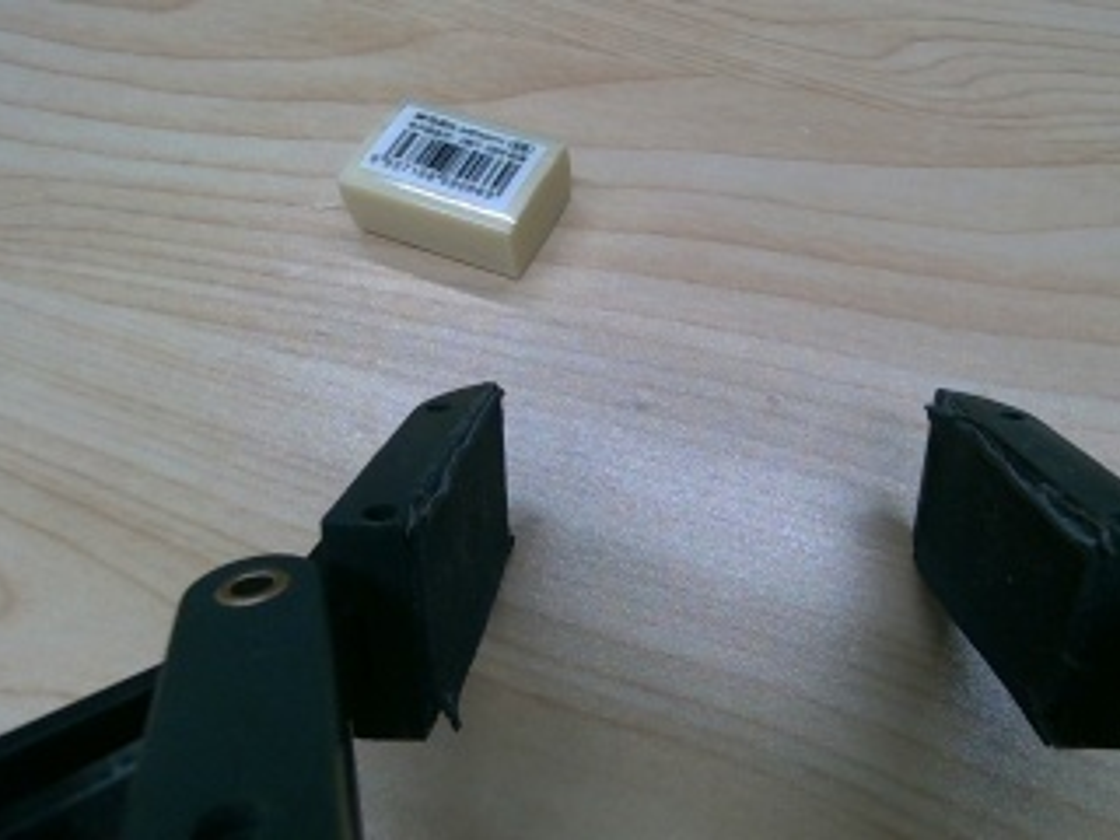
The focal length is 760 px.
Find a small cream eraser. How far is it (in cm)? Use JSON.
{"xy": [453, 183], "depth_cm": 12.3}
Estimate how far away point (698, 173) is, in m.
0.142
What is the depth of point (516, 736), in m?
0.095
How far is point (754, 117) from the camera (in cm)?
15.0
